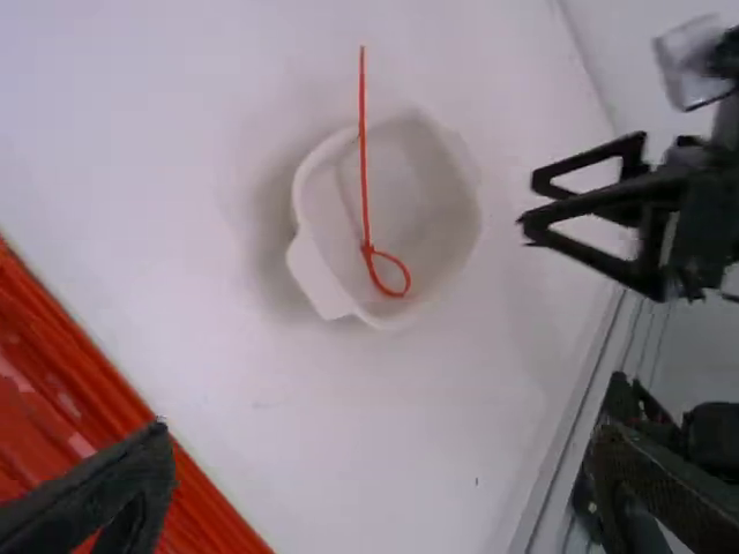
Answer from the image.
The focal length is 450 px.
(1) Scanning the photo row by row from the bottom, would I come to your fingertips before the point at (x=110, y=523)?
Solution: no
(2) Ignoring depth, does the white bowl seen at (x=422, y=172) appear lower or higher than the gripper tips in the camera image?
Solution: higher
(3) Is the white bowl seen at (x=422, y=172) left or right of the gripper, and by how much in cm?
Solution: 4.0cm right
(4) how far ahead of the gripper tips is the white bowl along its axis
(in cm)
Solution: 35.8cm
